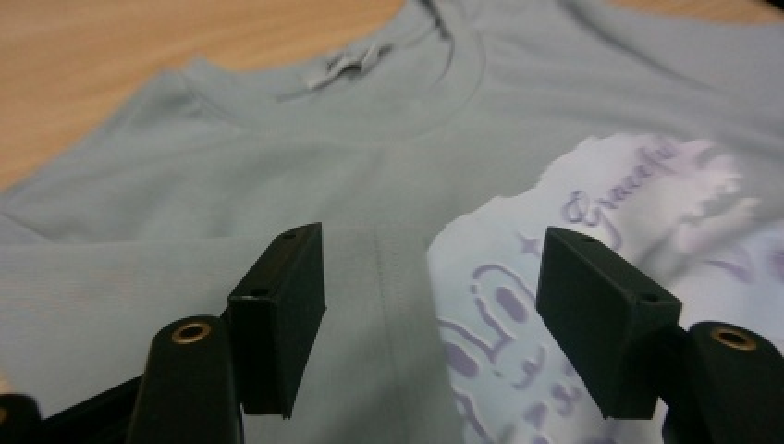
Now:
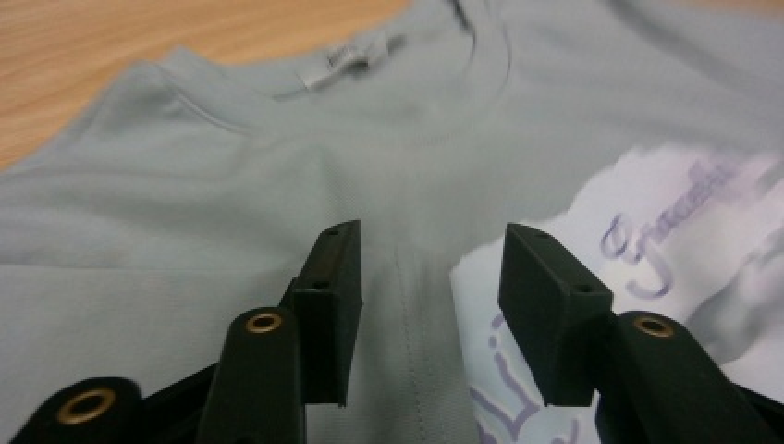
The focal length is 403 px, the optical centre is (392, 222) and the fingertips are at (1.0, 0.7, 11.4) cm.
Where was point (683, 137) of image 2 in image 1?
[632, 126]
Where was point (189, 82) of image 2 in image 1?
[207, 86]
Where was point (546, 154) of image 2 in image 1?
[515, 142]
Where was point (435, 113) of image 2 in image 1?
[417, 111]
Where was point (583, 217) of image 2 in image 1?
[547, 192]
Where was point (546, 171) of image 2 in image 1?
[515, 156]
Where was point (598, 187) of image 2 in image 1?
[559, 169]
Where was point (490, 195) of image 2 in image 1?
[466, 177]
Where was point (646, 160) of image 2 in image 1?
[600, 146]
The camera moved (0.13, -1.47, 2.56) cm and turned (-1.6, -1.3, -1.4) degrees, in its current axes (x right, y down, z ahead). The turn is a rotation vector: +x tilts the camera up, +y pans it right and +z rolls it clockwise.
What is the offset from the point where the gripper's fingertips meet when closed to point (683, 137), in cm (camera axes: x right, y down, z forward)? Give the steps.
Same point in image 1: (632, 126)
Lens distortion: small
Corrected for the turn = (632, 126) rotated by (1.6, 1.3, 1.4) degrees = (649, 119)
Parallax in x = 649 - 683 = -34 px
Pixels from centre = 649 - 392 = 257 px
Depth = (focal length · move right - pixels from centre · move ahead) / parallax = (403 · 0.13 - 257 · 2.56) / (-34) = (52.39 - 657.92) / (-34) = -605.53 / (-34) = 17.8 cm
Right of the camera ≈ 13.0 cm
Down from the camera ≈ -3.8 cm
From the fingertips = (right, down, depth) - fingertips = (13.0, -3.8, 17.8) - (1.0, 0.7, 11.4) = (12.0, -4.5, 6.4) cm
Between the fingers? no
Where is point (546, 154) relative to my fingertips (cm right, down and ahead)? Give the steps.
Same point in image 1: (515, 142)
Lens distortion: small
Corrected for the turn = (515, 142) rotated by (1.6, 1.3, 1.4) degrees = (528, 133)
Parallax in y = 133 - 154 = -21 px
Pixels from centre = 133 - 222 = -89 px
Depth = (focal length · move down - pixels from centre · move ahead) / parallax = (403 · (-1.47) - (-89) · 2.56) / (-21) = (-592.41 - (-227.84)) / (-21) = -364.57 / (-21) = 17.4 cm
Right of the camera = (x - centre x) · depth / focal length = (546 - 392) · 17.4 / 403 = 6.6 cm
Down from the camera = (y - centre y) · depth / focal length = (154 - 222) · 17.4 / 403 = -2.9 cm
From the fingertips = (right, down, depth) - fingertips = (6.6, -2.9, 17.4) - (1.0, 0.7, 11.4) = (5.6, -3.6, 6.0) cm
Between the fingers? no
